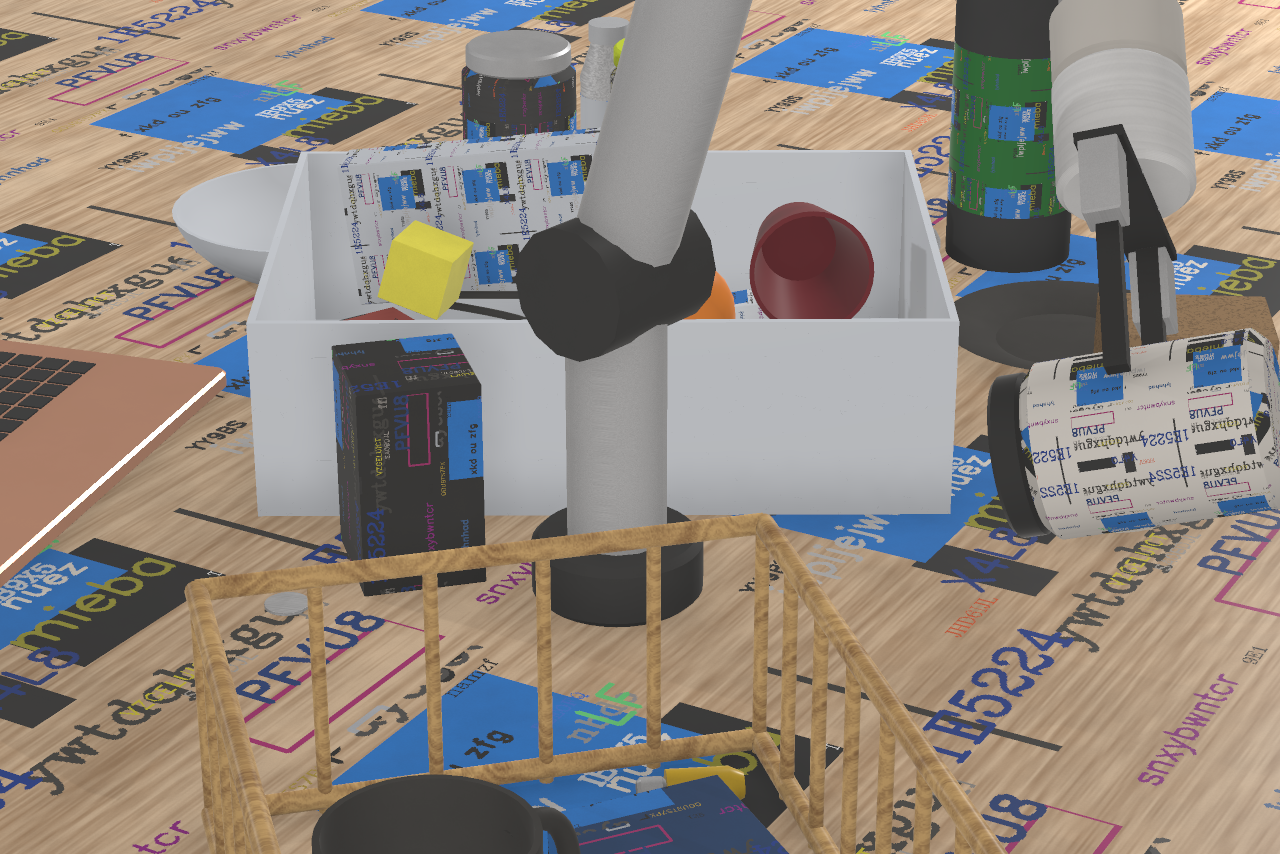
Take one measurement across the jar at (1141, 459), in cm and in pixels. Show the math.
Actual size ≈ 7.0 cm
Opposite edges: (1129, 372), (1151, 526)
Apparent size = √((1151 − 1129)² + (526 − 372)²) = 156 px
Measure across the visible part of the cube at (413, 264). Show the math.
Actual size ≈ 4.9 cm
Opposite edges: (388, 255), (461, 283)
Apparent size = √((461 − 388)² + (283 − 255)²) = 78 px
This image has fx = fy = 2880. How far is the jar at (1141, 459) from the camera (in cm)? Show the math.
Depth = focal length × actual size / apparent size = 2880 × 7.0 / 156 = 129.2 cm
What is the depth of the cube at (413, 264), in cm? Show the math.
Depth = focal length × actual size / apparent size = 2880 × 4.9 / 78 = 180.9 cm
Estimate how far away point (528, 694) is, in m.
1.472
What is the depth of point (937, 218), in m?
2.119
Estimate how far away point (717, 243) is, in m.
1.910
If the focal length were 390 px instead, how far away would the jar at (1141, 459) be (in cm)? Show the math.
Depth = focal length × actual size / apparent size = 390 × 7.0 / 156 = 17.5 cm
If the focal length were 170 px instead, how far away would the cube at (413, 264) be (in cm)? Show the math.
Depth = focal length × actual size / apparent size = 170 × 4.9 / 78 = 10.7 cm
